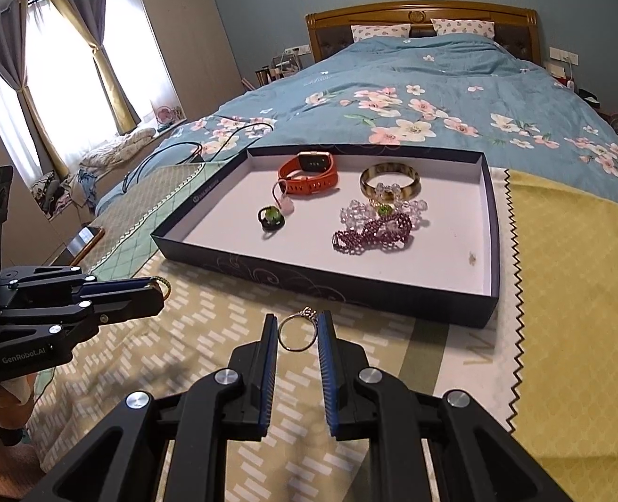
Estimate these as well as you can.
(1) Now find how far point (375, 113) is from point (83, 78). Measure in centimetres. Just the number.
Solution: 251.6
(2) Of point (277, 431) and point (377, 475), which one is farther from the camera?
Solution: point (277, 431)
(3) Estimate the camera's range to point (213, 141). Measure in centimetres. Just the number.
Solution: 86.7
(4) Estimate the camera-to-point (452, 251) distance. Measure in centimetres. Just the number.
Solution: 20.6
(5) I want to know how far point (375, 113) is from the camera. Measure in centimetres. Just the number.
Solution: 58.5
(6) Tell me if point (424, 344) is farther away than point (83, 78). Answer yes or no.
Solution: No
